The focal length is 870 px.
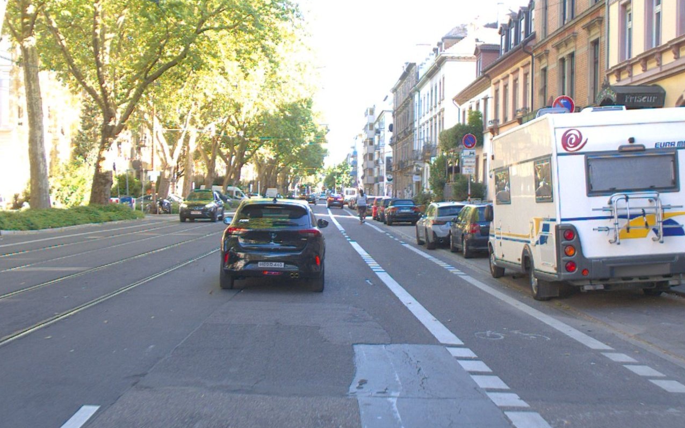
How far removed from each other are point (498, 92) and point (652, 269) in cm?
3879

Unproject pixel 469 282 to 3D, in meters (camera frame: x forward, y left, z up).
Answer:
(16.73, -2.44, -1.25)

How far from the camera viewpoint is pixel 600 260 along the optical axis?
12.3m

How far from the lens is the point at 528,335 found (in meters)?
10.2

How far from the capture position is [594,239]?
12382 mm

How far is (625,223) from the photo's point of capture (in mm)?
12378

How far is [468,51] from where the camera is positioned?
6877 centimetres

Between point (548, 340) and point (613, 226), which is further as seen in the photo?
point (613, 226)

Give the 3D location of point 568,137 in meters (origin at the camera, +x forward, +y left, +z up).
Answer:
(12.43, -3.24, 1.05)

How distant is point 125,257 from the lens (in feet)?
66.0

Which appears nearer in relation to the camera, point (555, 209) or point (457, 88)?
point (555, 209)

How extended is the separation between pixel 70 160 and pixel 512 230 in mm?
56550

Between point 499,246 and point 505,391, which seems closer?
point 505,391

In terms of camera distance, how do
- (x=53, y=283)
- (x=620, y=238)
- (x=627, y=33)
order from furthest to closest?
(x=627, y=33)
(x=53, y=283)
(x=620, y=238)

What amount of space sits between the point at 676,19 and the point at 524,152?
12.5 m

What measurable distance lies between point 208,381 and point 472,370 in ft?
7.92

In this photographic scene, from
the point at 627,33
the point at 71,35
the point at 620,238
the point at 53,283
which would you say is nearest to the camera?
the point at 620,238

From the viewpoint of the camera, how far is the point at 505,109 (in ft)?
156

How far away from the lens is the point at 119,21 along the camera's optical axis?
48.3 meters

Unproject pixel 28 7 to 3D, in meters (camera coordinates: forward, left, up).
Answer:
(38.32, 13.94, 8.76)

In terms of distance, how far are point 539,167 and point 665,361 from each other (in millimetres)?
5096

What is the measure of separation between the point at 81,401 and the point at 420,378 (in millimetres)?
2828

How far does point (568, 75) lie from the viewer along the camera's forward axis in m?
35.2
